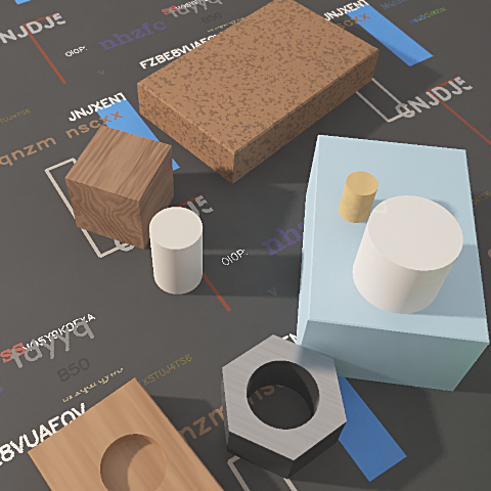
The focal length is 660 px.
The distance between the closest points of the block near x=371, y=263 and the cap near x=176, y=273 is 4.0 cm.
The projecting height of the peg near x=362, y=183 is 1.6 cm.
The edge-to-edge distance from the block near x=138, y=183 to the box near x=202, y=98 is 2.3 cm.
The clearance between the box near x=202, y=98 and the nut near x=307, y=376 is 8.8 cm.
